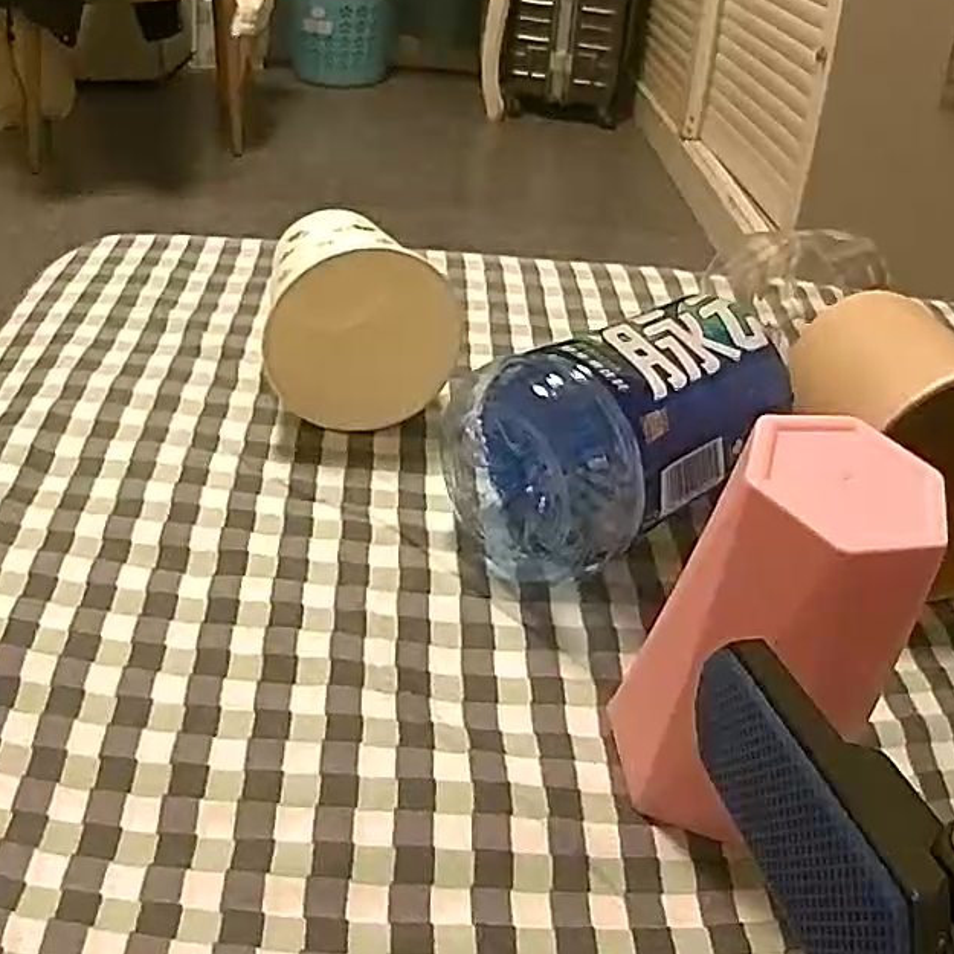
Would a robot that picked up the brown paper cup at pixel (878, 357) and carried it to the pink hexagonal cup at pixel (818, 551) need to move it farther from the camera or closer to the camera?
closer
Getting the blue plastic bottle to the white paper cup at pixel (360, 324) means moving it which way on screen, right or left?
left
Which direction, right or left, would a robot push the blue plastic bottle to get it to the brown paper cup at pixel (878, 357)?
right
Toward which side of the frame must the pink hexagonal cup at pixel (818, 551) be moved to get to the white paper cup at pixel (360, 324)? Say left or right.
left
Does the white paper cup at pixel (360, 324) have a width smaller than 46 millimeters?
No
Which way does the pink hexagonal cup at pixel (818, 551) need to move relative to the camera to reach the white paper cup at pixel (360, 324), farther or closer?
farther
The blue plastic bottle is fixed in place. Closer to the camera or farther from it: which way does the pink hexagonal cup at pixel (818, 551) have to go to reach it?
farther
In the robot's view, is the blue plastic bottle narrower than 100 millimeters?
Yes
